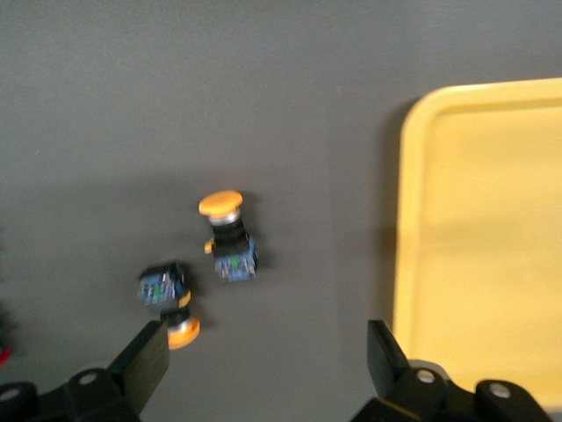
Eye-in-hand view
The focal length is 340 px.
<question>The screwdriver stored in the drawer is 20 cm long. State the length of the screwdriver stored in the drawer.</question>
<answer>20 cm</answer>
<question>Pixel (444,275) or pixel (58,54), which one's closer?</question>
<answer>Pixel (58,54).</answer>
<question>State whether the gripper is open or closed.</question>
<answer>Open</answer>
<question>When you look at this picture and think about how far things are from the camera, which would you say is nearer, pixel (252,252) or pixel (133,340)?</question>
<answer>Pixel (133,340).</answer>
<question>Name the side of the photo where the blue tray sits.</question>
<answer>The tray is yellow, not blue; it's on the right</answer>
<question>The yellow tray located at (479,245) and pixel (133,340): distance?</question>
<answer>Roughly 31.2 centimeters.</answer>
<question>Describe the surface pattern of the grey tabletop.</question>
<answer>Plain, with no bold pattern</answer>
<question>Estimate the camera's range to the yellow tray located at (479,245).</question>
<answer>Roughly 32.3 centimeters.</answer>
